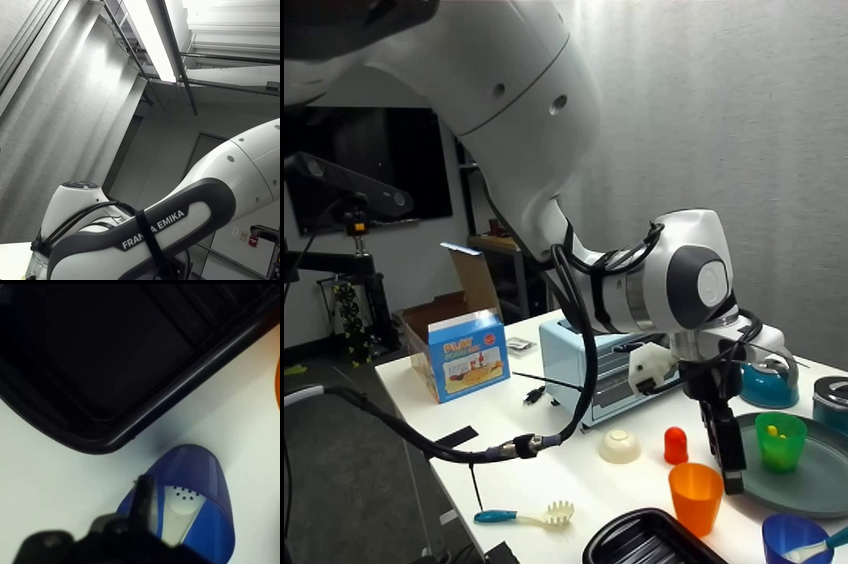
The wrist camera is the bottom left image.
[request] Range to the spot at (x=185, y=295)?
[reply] 26.6 centimetres from the camera.
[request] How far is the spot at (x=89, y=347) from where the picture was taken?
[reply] I'd say 29.8 centimetres.
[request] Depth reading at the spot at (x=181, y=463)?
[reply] About 27.5 centimetres.
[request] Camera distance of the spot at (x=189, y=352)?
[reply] It's 28.1 centimetres away.
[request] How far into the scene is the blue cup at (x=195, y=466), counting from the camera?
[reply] Depth: 27.2 centimetres.
